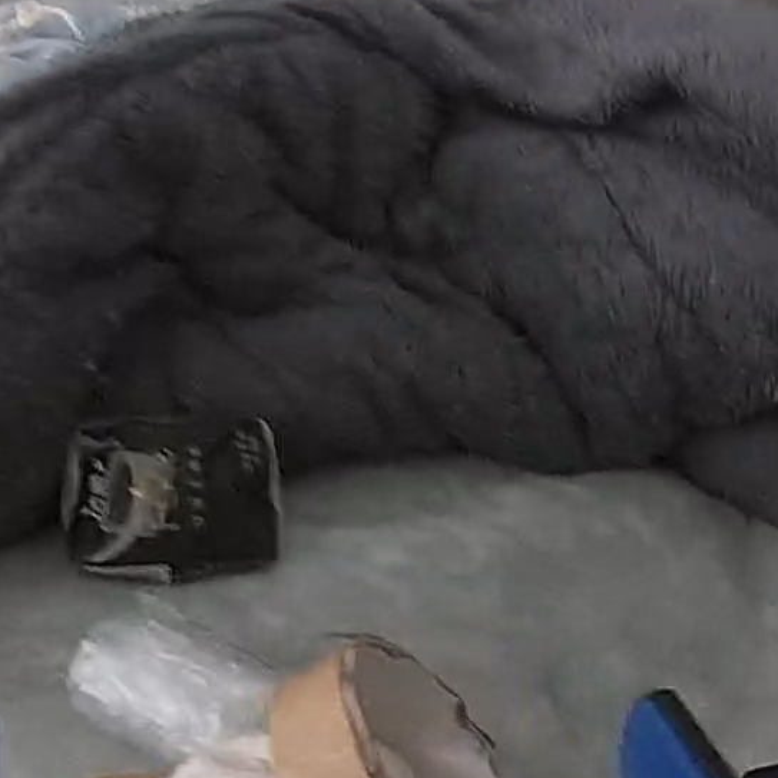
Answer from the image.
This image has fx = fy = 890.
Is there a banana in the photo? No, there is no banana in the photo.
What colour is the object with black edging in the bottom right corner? Blue
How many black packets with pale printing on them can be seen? One
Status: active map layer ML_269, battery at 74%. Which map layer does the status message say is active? ML_269
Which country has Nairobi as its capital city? Kenya
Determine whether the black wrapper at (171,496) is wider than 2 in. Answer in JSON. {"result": true}
